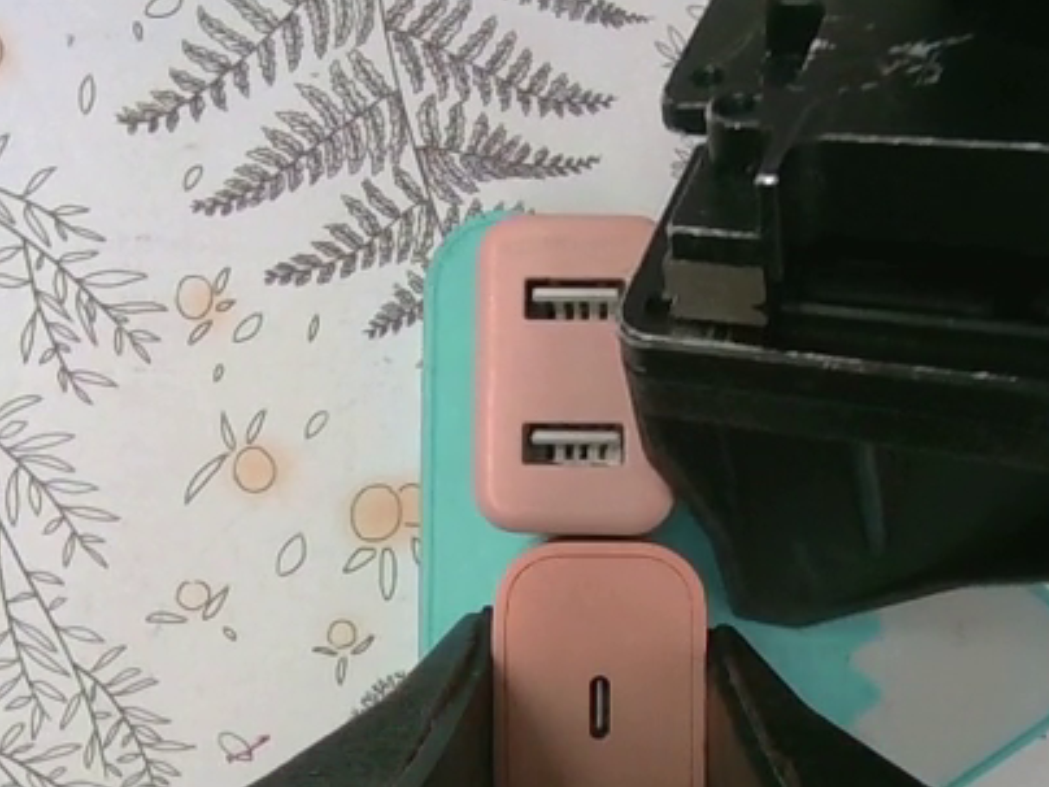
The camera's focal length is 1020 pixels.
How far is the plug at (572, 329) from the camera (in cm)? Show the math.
Physical size ≈ 3.9 cm
Endpoints: (572, 216), (572, 533)
Size in pixels = 533 − 216 = 317 px
Distance = focal length × physical size ÷ size in pixels = 1020 × 3.9 ÷ 317 = 12.5 cm
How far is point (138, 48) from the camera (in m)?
0.19
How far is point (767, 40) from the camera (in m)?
0.10
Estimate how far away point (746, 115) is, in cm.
8.6
